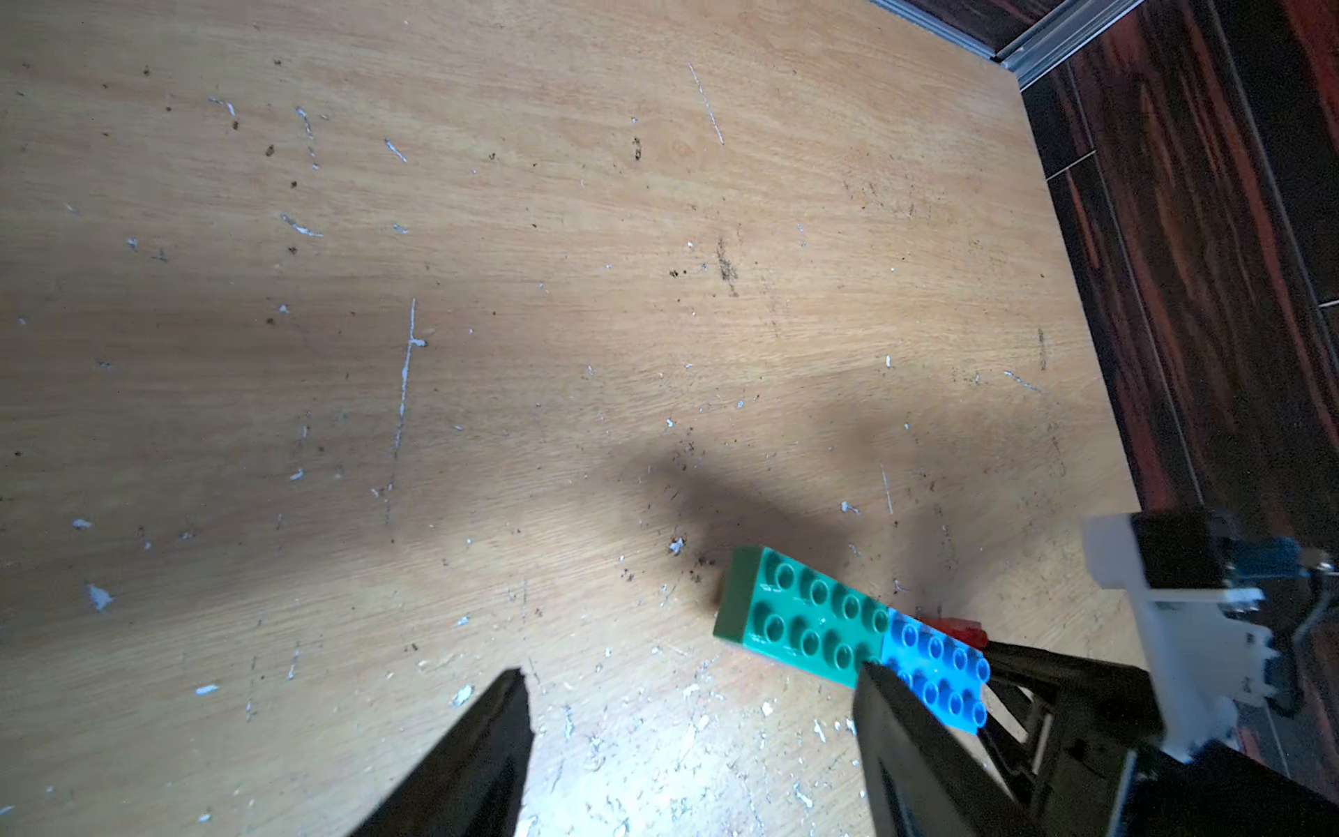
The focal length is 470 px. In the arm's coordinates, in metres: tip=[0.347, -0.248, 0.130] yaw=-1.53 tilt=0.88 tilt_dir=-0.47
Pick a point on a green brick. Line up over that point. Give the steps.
Green brick: at (788, 612)
Going straight down, the gripper lands at: (539, 625)
Error right in the image: about 0.066 m
Error up in the image: about 0.007 m
Image right, in the arm's axes = (cos(yaw), sin(yaw)) = (cos(-1.53), sin(-1.53)) = (0.041, -0.999)
Image up, in the arm's axes = (-sin(yaw), cos(yaw)) = (0.999, 0.041)
Move = error right * image right + error up * image up = 0.066 * (0.041, -0.999) + 0.007 * (0.999, 0.041) = (0.010, -0.066) m
New position = tip + move = (0.347, -0.248) + (0.010, -0.066) = (0.357, -0.314) m
Length of the move = sqrt(0.010^2 + (-0.066)^2) = 0.067 m
Already lined up (within 0.02 m)? 0.067 >= 0.02, so no
